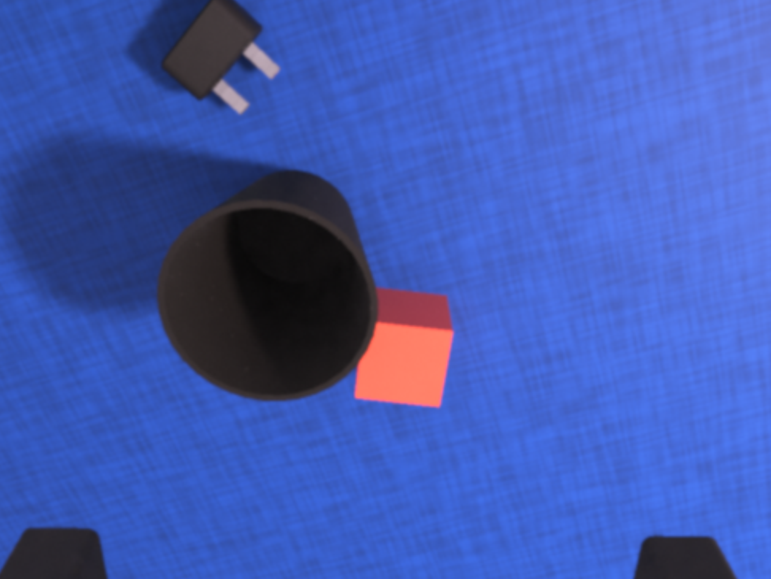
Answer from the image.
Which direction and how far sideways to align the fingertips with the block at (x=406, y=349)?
0.014 meters to the right
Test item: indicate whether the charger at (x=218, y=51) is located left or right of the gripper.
Left
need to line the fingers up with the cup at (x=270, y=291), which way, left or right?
Left
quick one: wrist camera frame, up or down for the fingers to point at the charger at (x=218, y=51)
Up
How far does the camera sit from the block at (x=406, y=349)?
0.373 meters
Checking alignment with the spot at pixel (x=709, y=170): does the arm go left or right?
Right
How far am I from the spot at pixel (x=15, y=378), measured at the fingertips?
0.395 meters
